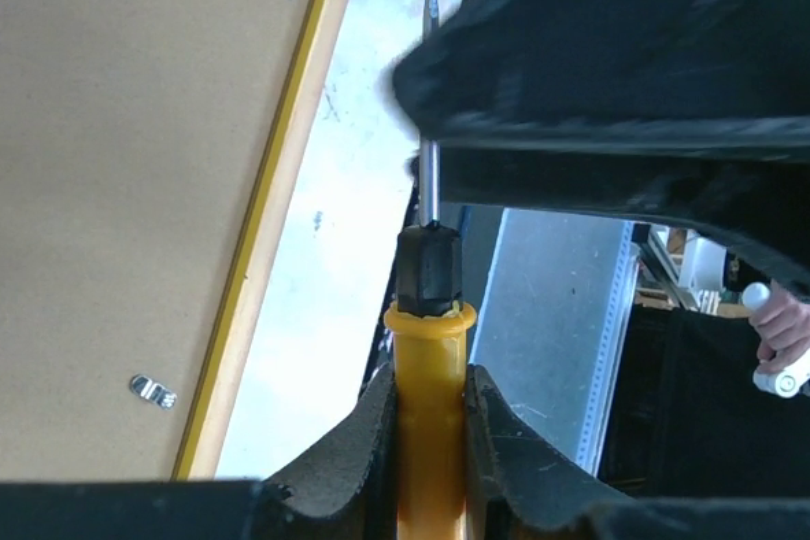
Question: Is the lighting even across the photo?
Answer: No, the pale strip near the middle is very bright while the right side has dark areas.

Question: What's the spacing between the jaw tips and the yellow-handled screwdriver at <432, 442> in millimetres? Number only.
Answer: 26

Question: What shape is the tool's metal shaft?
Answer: Long, thin and straight

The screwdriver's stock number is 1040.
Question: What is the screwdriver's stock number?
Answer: 1040

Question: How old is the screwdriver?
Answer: Can't tell from the photo

